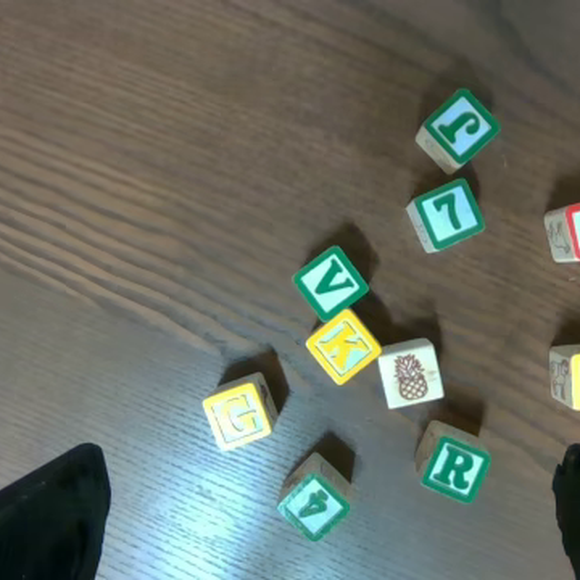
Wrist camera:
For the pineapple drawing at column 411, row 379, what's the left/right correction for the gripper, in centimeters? Right 4.5 centimeters.
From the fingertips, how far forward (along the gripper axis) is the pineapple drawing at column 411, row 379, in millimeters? 156 millimeters.
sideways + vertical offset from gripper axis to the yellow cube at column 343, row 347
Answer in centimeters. Right 0.9 centimeters; down 7.6 centimeters.
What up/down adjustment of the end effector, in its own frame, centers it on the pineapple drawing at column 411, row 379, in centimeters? Down 9.1 centimeters.
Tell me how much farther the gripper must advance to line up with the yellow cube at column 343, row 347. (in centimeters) 16.4 centimeters.
